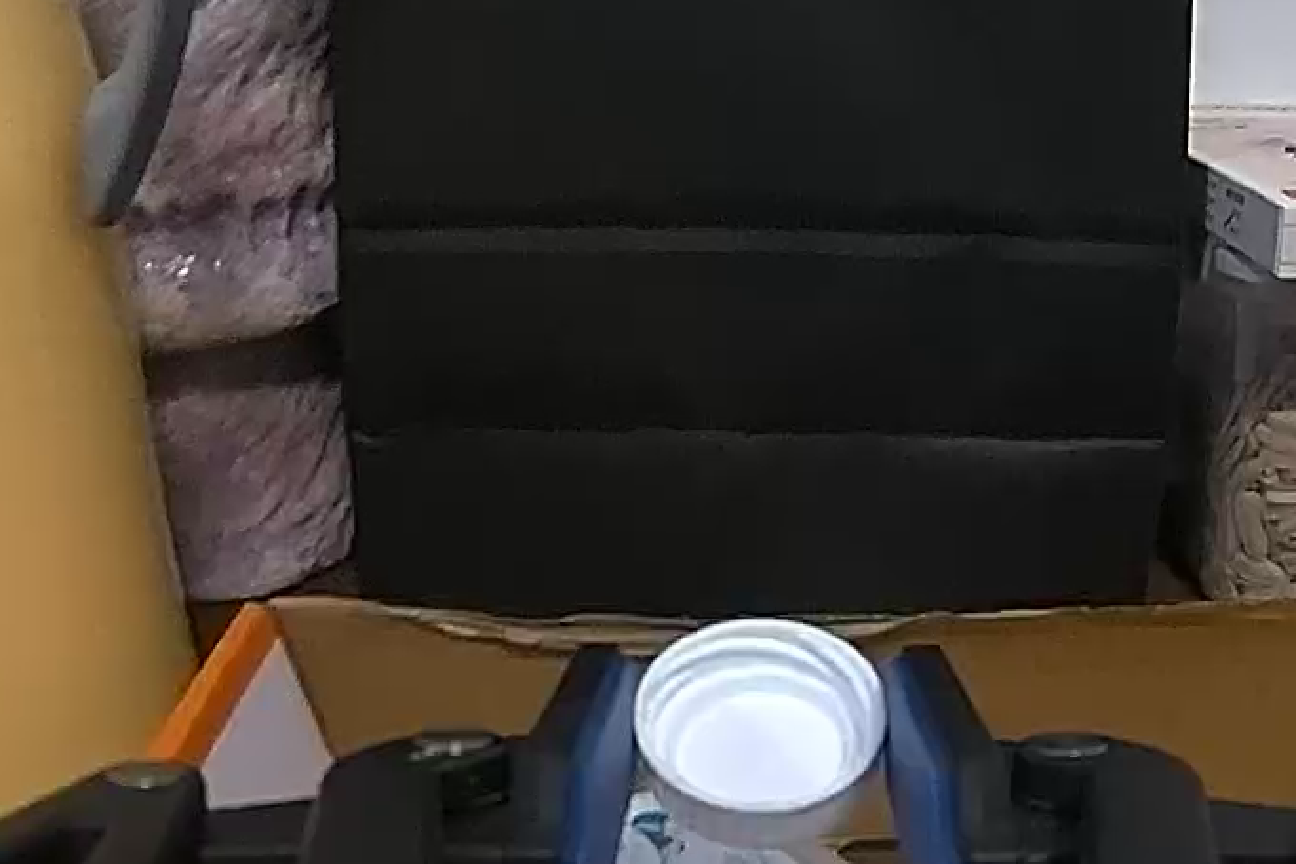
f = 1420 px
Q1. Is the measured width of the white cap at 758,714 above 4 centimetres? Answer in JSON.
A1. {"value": false}

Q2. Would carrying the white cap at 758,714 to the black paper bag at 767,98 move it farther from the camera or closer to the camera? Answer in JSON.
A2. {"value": "farther"}

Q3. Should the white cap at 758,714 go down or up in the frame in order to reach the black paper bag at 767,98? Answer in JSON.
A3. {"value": "up"}

